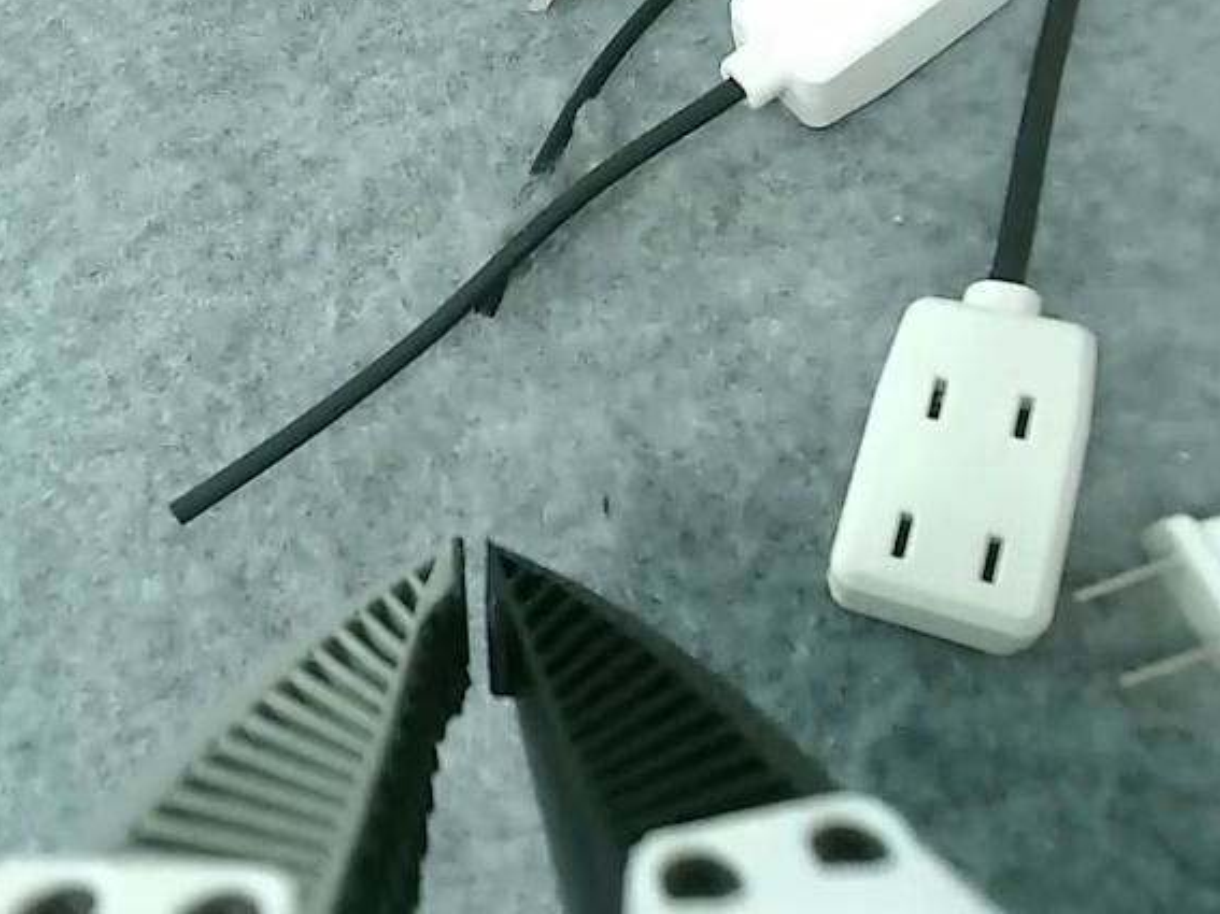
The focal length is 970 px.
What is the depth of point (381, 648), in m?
0.102
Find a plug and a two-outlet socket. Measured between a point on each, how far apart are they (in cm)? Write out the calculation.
Plug: at (1195, 601), depth ≈ 13.8 cm
Two-outlet socket: at (971, 467), depth ≈ 14.0 cm
Difference across the image ≈ 3.6 cm
Depth difference = 14.0 - 13.8 = 0.2 cm
Straight-line distance = √(difference across the image² + depth difference²) = √(3.6² + 0.2²) = 3.6 cm
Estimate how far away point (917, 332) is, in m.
0.150
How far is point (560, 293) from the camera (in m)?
0.192
